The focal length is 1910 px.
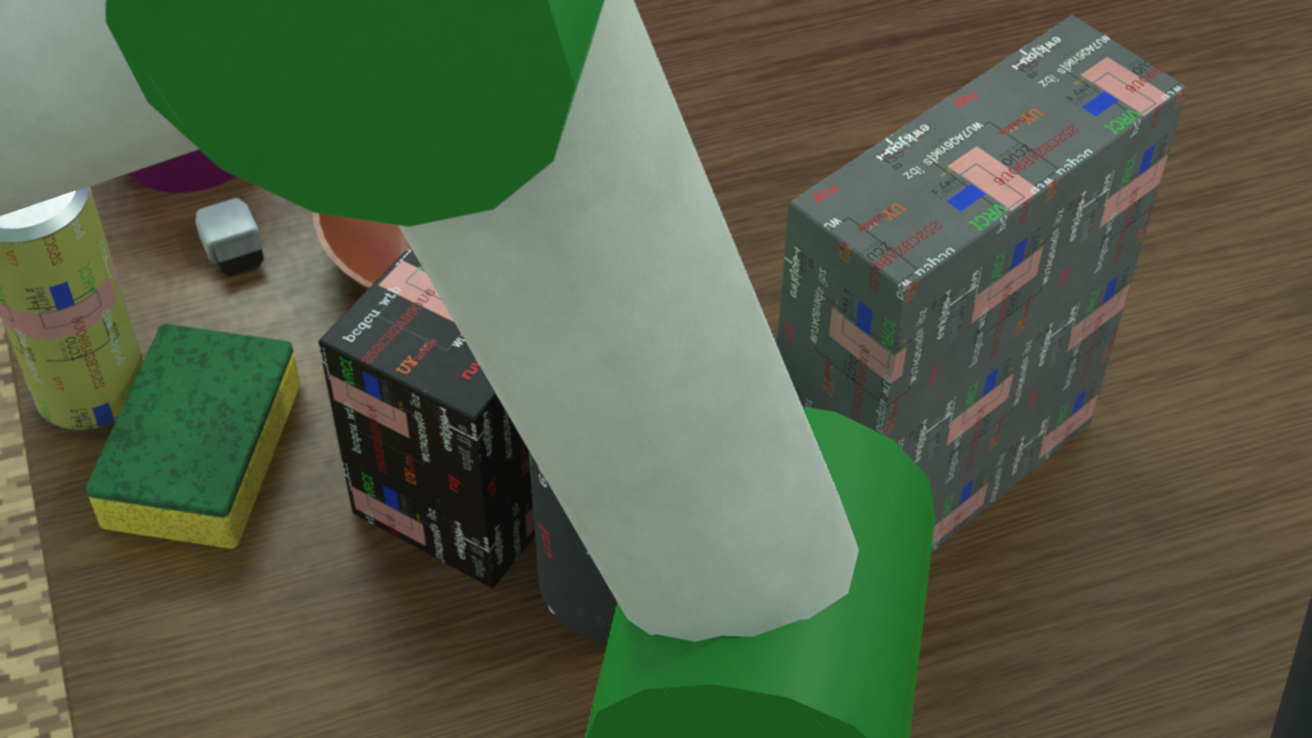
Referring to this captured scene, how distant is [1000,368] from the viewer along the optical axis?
773 millimetres

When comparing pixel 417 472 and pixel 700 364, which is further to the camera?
pixel 417 472

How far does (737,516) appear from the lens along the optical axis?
507 mm

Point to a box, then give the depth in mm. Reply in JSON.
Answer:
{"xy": [425, 429], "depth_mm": 768}

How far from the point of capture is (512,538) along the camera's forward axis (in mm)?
828

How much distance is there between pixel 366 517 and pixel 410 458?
0.239 ft

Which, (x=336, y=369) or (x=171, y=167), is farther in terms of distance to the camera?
(x=171, y=167)

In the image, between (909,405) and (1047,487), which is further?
(1047,487)

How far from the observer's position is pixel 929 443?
767 mm

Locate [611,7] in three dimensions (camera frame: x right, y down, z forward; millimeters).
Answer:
(-10, -79, 415)

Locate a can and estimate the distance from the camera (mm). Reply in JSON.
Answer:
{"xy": [67, 312], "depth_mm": 825}

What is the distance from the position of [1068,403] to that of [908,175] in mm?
199

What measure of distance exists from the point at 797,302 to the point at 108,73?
1.136ft

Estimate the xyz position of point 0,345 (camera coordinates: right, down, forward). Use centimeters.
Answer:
(-73.6, -2.7, 214.8)

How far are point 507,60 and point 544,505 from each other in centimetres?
40.9

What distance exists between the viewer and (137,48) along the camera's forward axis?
0.383 meters

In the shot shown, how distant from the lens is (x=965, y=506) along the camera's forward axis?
0.842m

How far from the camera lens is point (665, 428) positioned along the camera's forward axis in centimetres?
47.8

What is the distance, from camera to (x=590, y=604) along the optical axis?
31.10 inches
